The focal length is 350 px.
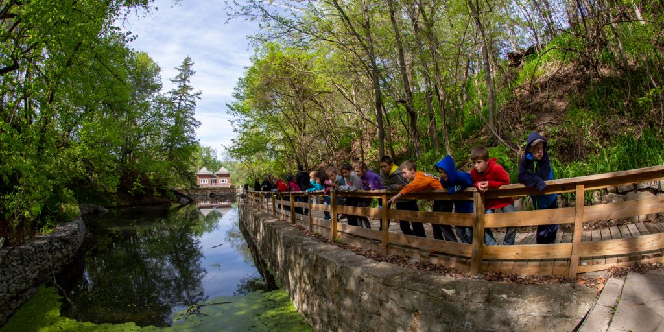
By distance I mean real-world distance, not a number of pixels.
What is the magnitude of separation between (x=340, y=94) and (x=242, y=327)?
13325mm

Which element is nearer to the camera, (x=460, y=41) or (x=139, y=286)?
(x=139, y=286)

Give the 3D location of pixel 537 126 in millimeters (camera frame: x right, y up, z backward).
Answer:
(4792, 931, -8109)

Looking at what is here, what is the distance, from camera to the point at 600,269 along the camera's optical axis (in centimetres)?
271

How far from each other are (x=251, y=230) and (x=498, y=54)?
36.2 feet

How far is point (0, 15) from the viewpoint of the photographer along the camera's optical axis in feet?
27.2

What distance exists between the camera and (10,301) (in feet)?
22.1

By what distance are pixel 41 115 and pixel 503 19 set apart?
44.1ft

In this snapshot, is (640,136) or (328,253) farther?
(640,136)

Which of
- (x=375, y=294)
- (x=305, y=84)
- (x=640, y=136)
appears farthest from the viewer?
(x=305, y=84)

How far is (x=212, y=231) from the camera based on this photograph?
1764 cm

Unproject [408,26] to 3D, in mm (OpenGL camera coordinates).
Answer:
(2301, 4164, -10398)

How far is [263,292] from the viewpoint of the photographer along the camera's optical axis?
7508 millimetres

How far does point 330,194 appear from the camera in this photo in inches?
249

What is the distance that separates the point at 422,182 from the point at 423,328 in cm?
161

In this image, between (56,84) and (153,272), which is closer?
(56,84)

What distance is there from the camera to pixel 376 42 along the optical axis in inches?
399

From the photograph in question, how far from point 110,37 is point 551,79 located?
1225cm

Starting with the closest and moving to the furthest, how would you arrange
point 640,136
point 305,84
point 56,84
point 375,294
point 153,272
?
1. point 375,294
2. point 640,136
3. point 56,84
4. point 153,272
5. point 305,84

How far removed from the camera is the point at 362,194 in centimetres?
544

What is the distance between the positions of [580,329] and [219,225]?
20.0 metres

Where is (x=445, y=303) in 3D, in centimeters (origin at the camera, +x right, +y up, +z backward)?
(97, -118, -299)

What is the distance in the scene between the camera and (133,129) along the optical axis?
25391mm
